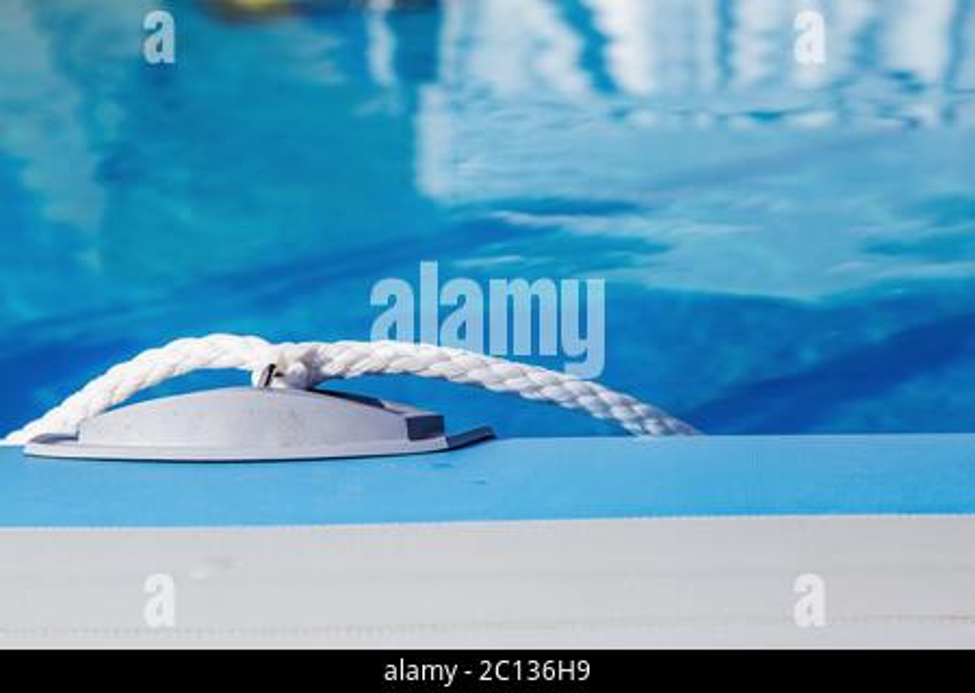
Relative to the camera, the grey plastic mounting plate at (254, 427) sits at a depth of 3.7ft.
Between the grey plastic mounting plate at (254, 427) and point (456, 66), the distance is 1.7ft.
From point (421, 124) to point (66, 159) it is 0.7ft.
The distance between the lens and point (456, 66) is 5.2ft.
